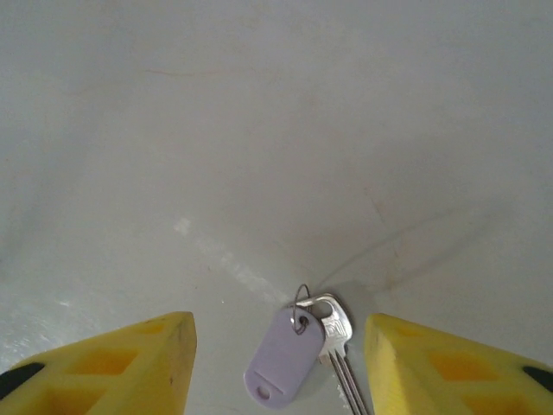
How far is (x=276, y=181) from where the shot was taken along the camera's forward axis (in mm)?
132

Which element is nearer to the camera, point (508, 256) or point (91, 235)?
point (508, 256)

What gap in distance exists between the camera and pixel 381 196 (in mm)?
119

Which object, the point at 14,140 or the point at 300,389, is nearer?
the point at 300,389

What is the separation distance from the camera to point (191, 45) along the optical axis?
13.9cm

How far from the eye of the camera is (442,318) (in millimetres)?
115

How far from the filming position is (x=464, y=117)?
0.108 metres

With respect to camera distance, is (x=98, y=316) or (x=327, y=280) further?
(x=98, y=316)

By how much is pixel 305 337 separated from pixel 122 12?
0.160 m

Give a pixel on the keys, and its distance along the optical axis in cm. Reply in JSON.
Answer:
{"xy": [298, 350], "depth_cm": 13.4}

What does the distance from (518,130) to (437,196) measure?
0.030 m

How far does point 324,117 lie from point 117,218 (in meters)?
0.108

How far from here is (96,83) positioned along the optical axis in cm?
15.9

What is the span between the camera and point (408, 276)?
0.387ft

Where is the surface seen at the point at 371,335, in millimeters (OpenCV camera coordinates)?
(25, 33, 87)

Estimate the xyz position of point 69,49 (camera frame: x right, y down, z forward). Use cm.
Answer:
(-9.9, -7.6, 16.3)

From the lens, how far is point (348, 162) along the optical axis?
0.399 feet

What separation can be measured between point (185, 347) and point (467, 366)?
0.212ft
